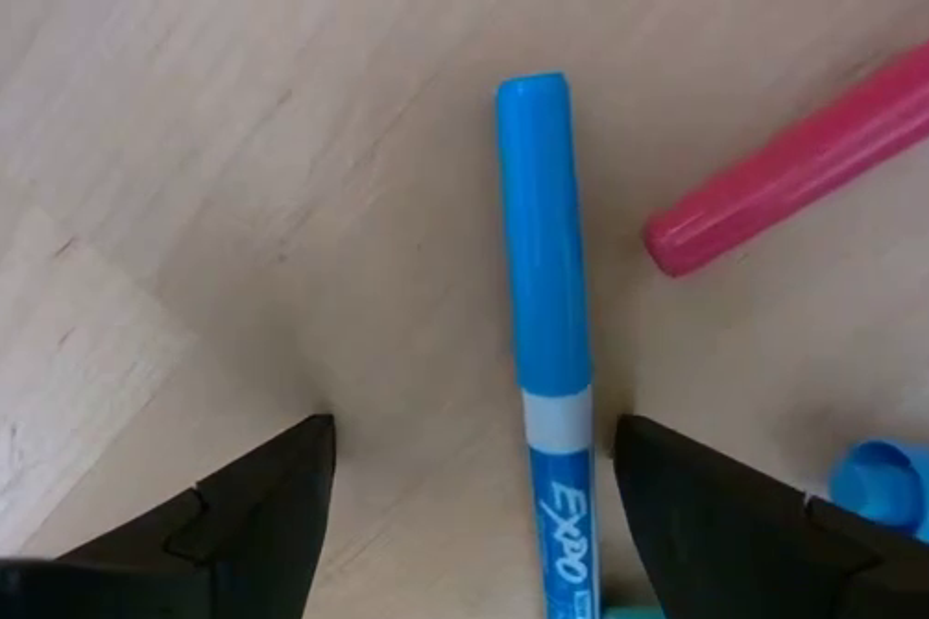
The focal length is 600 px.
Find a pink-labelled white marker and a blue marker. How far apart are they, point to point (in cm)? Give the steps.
Pink-labelled white marker: pixel (922, 93), depth ≈ 7.8 cm
Blue marker: pixel (540, 202), depth ≈ 8.2 cm
Offset across the image ≈ 5.1 cm
Depth offset = 8.2 - 7.8 = 0.4 cm
Distance = √(offset across the image² + depth offset²) = √(5.1² + 0.4²) = 5.1 cm
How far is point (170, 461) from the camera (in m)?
0.11
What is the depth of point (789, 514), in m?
0.07
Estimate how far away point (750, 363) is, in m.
0.10
